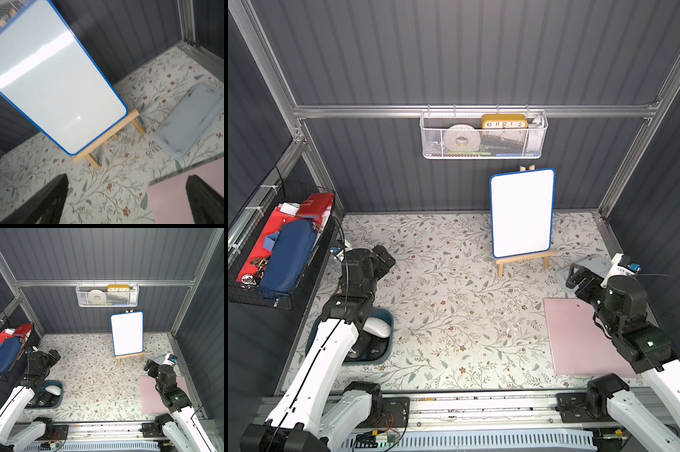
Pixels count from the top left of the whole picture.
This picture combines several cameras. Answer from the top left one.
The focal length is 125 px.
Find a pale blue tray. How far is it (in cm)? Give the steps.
Location: (193, 120)
Edges: (164, 151), (215, 87)
Apparent size = sqrt((215 - 164)^2 + (151 - 87)^2) = 82 px
True size: about 20.5 cm
Distance from the camera = focal length * true size / apparent size = 125 * 20.5 / 82 = 31.2 cm
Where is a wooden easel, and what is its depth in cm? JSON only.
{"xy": [107, 136], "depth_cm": 33.5}
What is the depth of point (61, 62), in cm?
26.7
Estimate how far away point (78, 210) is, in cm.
35.1
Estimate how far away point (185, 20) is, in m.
0.503
